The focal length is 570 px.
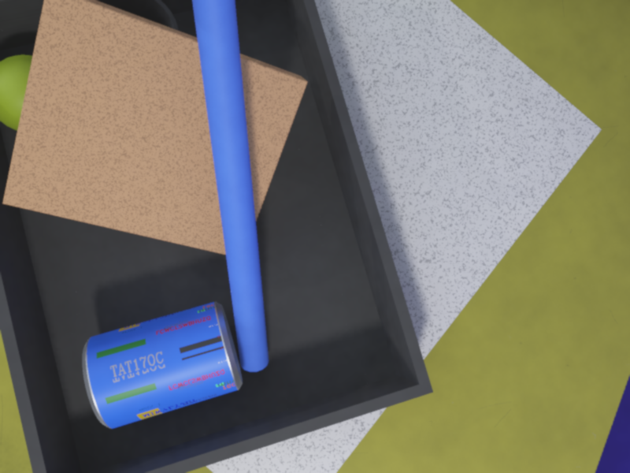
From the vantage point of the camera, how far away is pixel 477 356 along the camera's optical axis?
535mm

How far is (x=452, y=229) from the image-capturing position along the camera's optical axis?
1.802 feet

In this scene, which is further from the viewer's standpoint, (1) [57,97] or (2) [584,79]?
(2) [584,79]

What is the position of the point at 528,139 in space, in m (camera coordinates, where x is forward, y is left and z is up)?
(0.571, -0.212, 0.096)

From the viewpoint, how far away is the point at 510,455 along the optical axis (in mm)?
526

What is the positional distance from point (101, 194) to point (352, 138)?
0.661ft

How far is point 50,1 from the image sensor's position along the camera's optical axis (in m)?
0.371

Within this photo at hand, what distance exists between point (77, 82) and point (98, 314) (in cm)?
20.5

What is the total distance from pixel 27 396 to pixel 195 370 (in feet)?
0.399

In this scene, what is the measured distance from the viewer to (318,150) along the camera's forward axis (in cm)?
54.3

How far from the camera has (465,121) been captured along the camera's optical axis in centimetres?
56.6

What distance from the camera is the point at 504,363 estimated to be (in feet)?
1.762

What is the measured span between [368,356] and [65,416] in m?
0.263

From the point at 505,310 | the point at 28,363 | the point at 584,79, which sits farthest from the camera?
the point at 584,79

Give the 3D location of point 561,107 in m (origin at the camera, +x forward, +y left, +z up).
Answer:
(0.579, -0.249, 0.130)

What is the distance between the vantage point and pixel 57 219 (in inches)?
20.00
